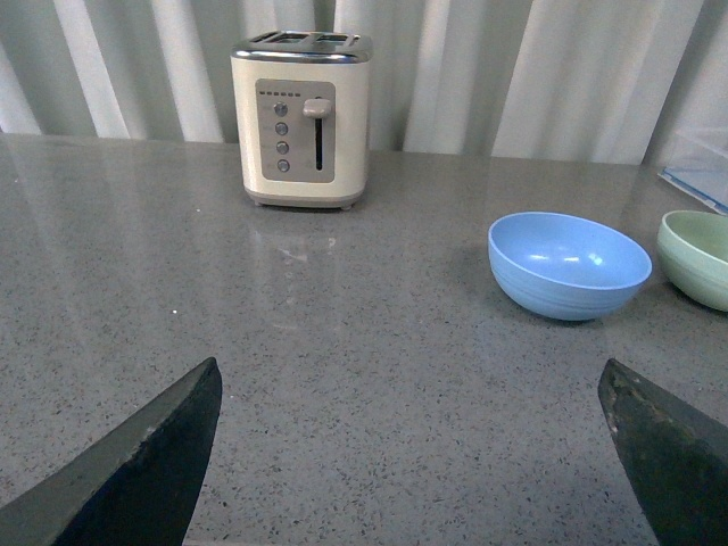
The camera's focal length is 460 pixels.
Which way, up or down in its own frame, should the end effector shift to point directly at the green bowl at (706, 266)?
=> It's down.
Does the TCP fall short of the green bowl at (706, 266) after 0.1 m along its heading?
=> yes
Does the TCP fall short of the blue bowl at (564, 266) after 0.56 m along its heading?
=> no
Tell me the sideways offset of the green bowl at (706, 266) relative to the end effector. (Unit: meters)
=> It comes to 0.284 m to the right.
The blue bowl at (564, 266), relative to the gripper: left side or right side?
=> I'm going with right.
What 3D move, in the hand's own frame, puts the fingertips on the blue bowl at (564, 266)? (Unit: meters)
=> Move the gripper 0.187 m to the right, 0.139 m down and 0.308 m forward.
